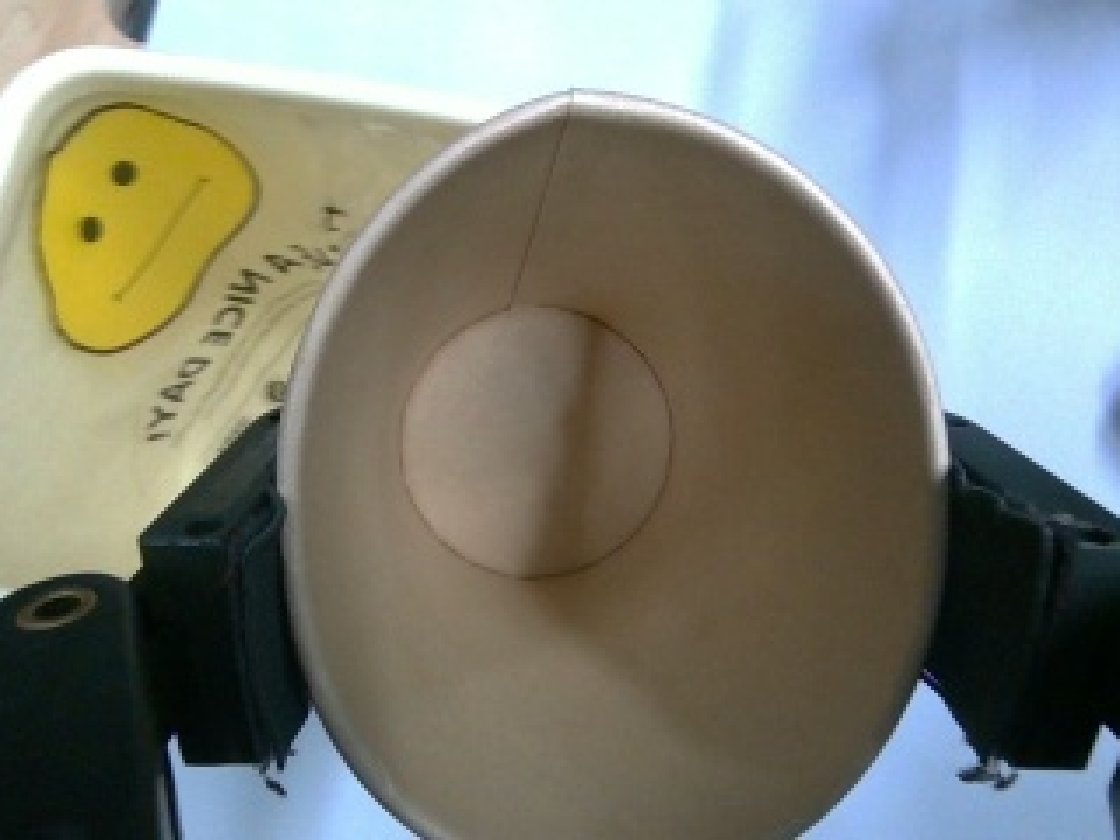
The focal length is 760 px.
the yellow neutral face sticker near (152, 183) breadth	6.4 centimetres.
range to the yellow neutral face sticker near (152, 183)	24.7 centimetres.
